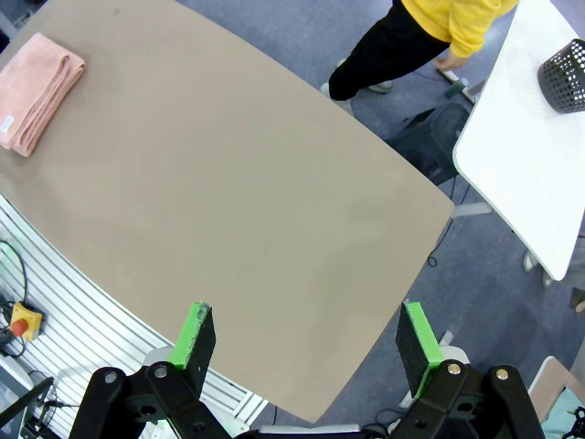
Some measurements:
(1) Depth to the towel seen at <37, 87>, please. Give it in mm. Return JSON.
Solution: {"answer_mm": 550}
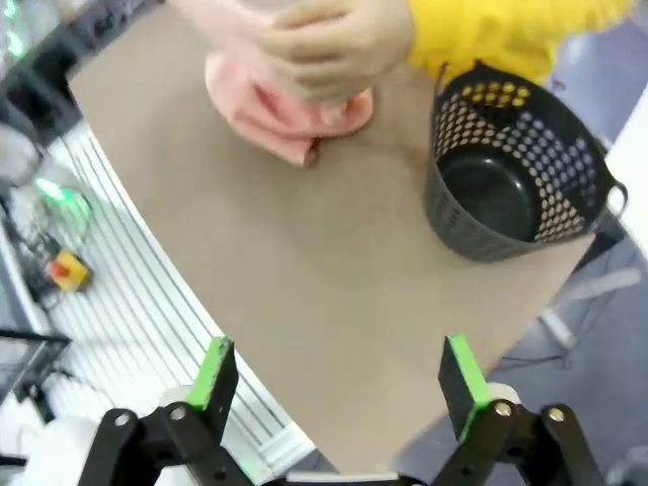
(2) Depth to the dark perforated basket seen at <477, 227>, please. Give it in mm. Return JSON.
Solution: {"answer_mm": 384}
